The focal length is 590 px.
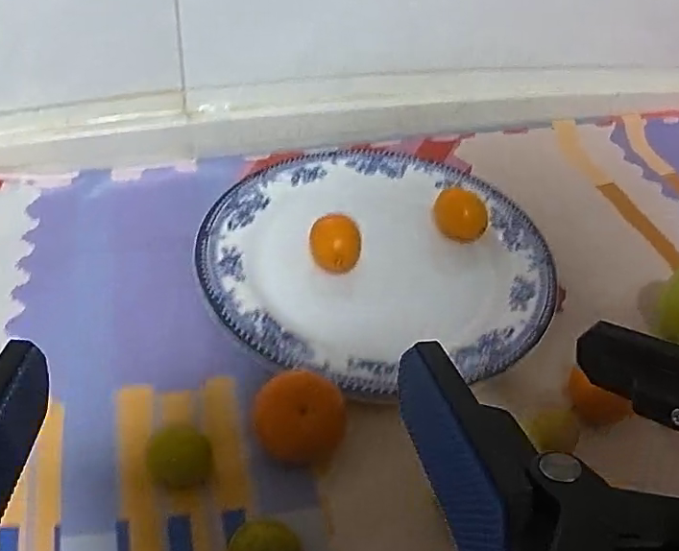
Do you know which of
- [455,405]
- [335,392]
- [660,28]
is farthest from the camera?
[660,28]

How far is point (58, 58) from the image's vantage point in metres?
0.348

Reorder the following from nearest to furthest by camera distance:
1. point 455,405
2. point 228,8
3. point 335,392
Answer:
point 455,405 → point 335,392 → point 228,8

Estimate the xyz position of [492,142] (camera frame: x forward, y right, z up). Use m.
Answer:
(0.468, 0.128, 0.105)

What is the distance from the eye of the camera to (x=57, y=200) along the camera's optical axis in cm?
37.9

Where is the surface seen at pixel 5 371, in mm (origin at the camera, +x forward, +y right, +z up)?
(94, -59, -19)

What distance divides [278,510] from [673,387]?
6.88 inches

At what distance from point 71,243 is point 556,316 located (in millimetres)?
308

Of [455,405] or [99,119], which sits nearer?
[455,405]

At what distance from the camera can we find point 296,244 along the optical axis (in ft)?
1.205

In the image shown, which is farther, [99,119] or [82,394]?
[99,119]

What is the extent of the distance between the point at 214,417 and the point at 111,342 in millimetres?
76

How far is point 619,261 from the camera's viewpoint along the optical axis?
15.08 inches

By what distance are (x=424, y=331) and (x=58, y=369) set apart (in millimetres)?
197

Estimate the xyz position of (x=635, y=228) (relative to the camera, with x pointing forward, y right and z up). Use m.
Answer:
(0.413, 0.229, 0.028)

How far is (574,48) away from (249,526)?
455 millimetres

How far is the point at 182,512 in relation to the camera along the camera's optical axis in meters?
0.236

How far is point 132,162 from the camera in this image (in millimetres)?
402

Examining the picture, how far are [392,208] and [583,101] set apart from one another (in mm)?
233

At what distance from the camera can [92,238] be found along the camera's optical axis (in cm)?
35.7

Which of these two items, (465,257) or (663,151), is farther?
(663,151)

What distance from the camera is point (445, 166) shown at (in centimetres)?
43.0

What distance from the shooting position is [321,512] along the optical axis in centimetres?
24.4
